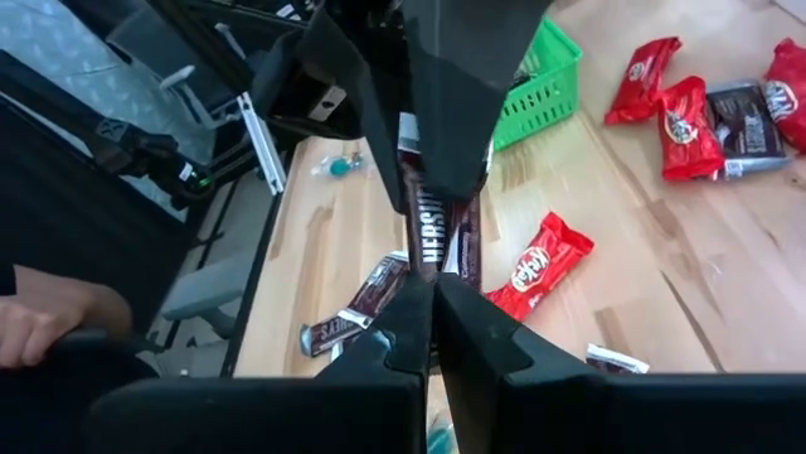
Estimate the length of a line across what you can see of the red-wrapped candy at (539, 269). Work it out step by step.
Physical span ≈ 2.7 cm
Opposite edges: (522, 256), (557, 283)
Span in the image = sqrt((557 - 522)^2 + (283 - 256)^2) = 44 px
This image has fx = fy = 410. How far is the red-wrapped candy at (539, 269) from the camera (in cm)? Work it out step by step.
Distance from the camera = focal length * physical span / span in the image = 410 * 2.7 / 44 = 25.2 cm
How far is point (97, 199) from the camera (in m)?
2.122
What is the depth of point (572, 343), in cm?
24.1
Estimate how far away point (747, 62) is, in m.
0.296
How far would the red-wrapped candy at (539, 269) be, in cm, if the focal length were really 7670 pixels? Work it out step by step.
Distance from the camera = focal length * physical span / span in the image = 7670 * 2.7 / 44 = 470.7 cm
